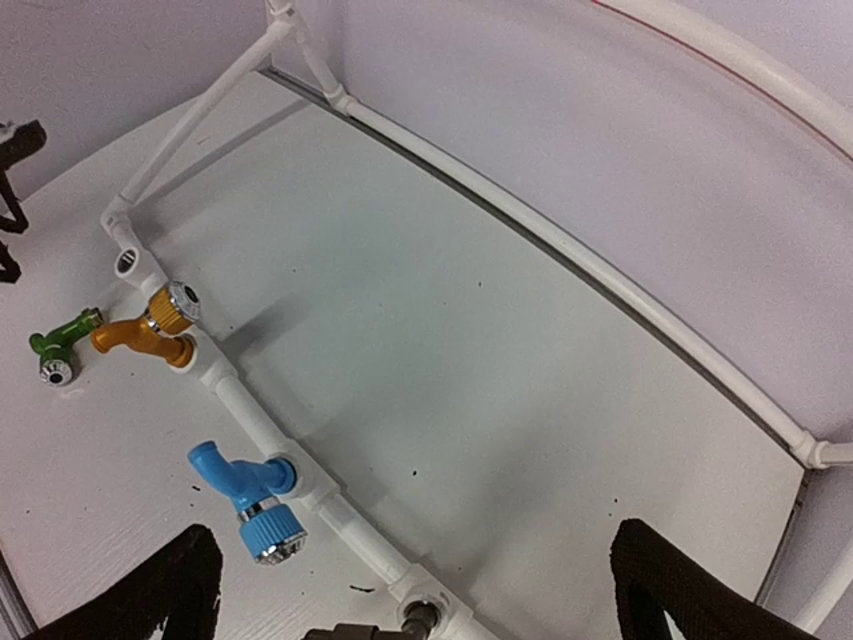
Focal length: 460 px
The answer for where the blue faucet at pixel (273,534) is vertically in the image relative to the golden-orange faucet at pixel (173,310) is down.
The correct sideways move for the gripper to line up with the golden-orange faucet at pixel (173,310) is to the left.
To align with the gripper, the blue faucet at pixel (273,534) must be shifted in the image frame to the right.
